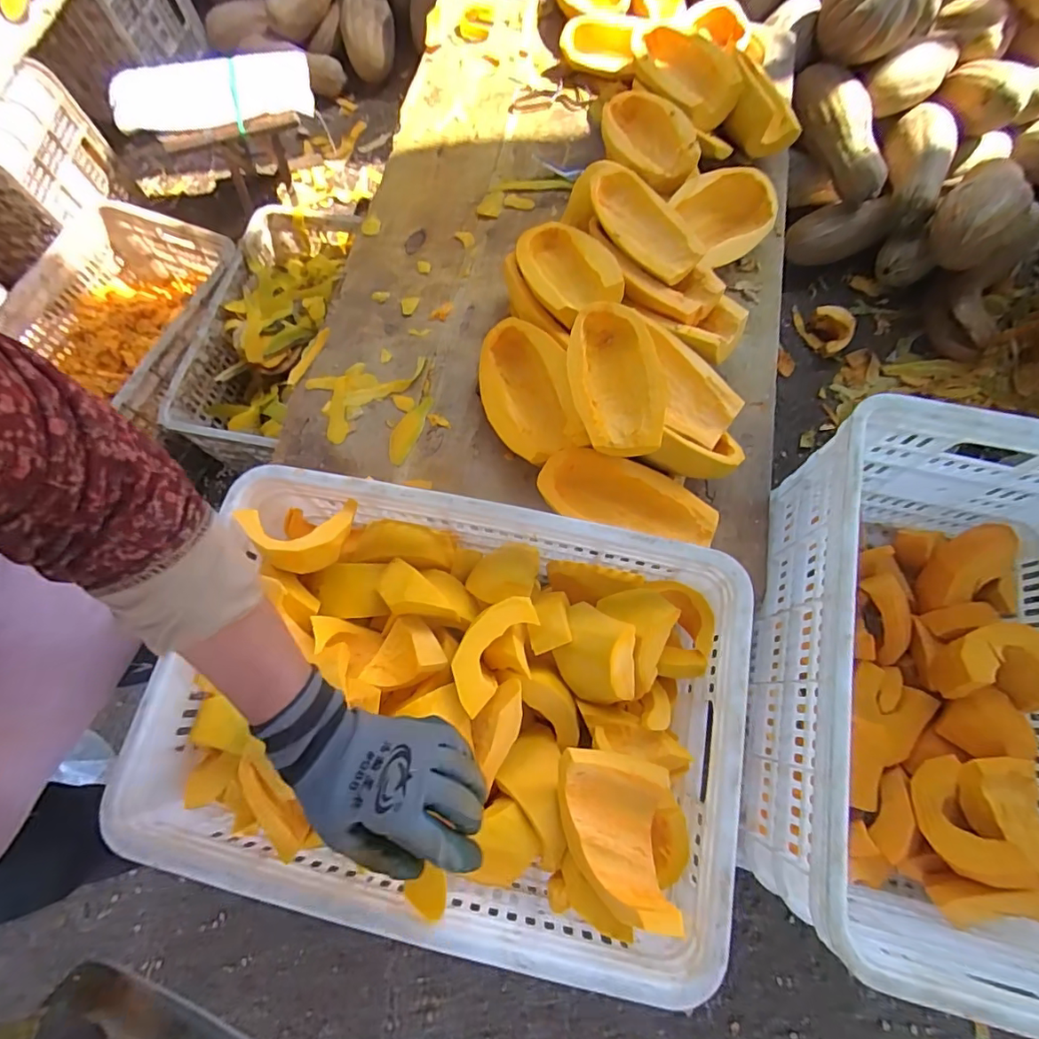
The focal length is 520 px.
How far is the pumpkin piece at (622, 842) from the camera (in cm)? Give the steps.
Endpoints: (614, 753), (627, 926)
Actual span: about 14.5 cm
Apparent span = sqrt((627 - 614)^2 + (926 - 753)^2) = 173 px
Distance from the camera = focal length * actual span / apparent span = 520 * 14.5 / 173 = 43.6 cm
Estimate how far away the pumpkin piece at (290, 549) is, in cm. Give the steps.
Endpoints: (233, 517), (356, 508)
Actual span: about 12.5 cm
Apparent span = sqrt((356 - 233)^2 + (517 - 508)^2) = 123 px
Distance from the camera = focal length * actual span / apparent span = 520 * 12.5 / 123 = 52.8 cm
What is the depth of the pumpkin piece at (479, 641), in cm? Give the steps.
Endpoints: (529, 598), (461, 705)
Actual span: about 12.1 cm
Apparent span = sqrt((529 - 461)^2 + (705 - 598)^2) = 127 px
Distance from the camera = focal length * actual span / apparent span = 520 * 12.1 / 127 = 49.5 cm
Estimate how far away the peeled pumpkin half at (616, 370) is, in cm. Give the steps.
Endpoints: (594, 303), (641, 456)
Actual span: about 19.3 cm
Apparent span = sqrt((641 - 594)^2 + (456 - 303)^2) = 160 px
Distance from the camera = focal length * actual span / apparent span = 520 * 19.3 / 160 = 62.7 cm
